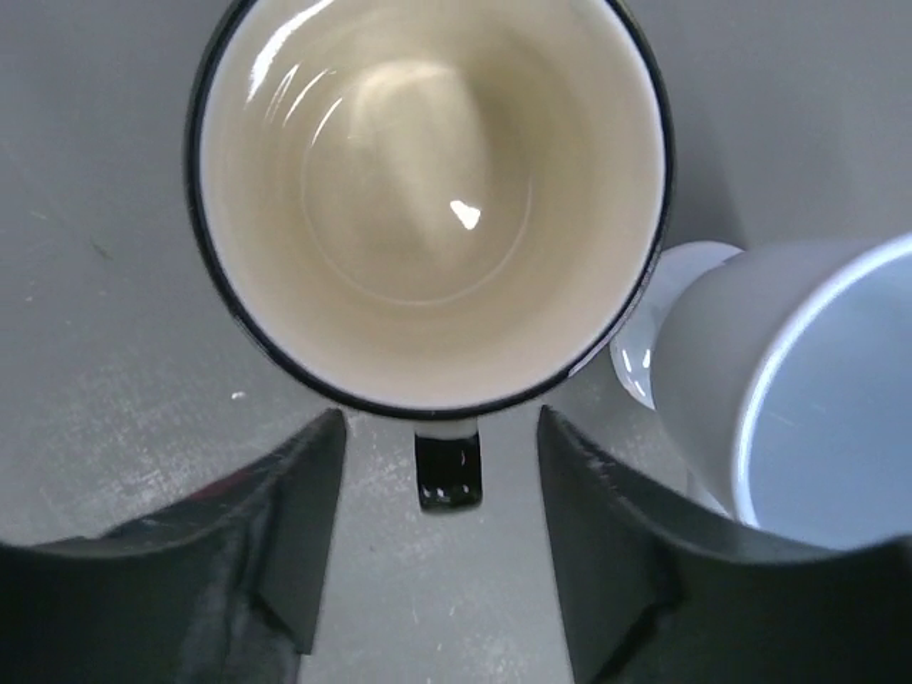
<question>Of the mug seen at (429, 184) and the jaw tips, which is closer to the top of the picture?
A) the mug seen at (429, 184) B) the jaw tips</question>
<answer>A</answer>
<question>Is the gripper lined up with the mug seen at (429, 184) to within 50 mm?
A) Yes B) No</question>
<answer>A</answer>
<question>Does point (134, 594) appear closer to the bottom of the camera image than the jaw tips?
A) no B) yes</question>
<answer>B</answer>
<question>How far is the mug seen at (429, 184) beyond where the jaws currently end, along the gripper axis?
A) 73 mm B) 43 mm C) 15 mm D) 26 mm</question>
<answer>A</answer>
